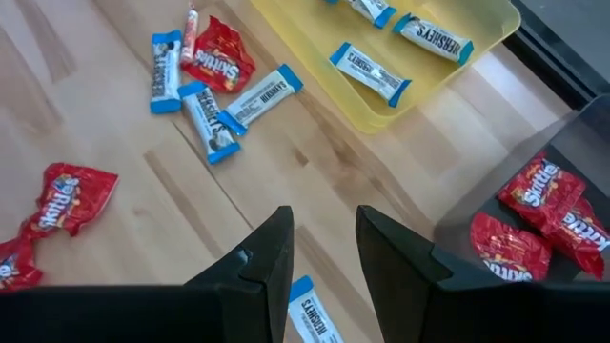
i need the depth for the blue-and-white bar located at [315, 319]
0.273 meters
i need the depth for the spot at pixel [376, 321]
0.283 meters
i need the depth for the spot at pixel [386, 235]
0.081 meters
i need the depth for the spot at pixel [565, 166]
0.324 meters
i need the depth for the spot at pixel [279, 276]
0.073 meters
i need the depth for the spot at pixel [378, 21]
0.350 meters
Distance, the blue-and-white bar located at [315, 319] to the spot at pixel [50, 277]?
0.245 meters
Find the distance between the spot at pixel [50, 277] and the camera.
0.284 meters
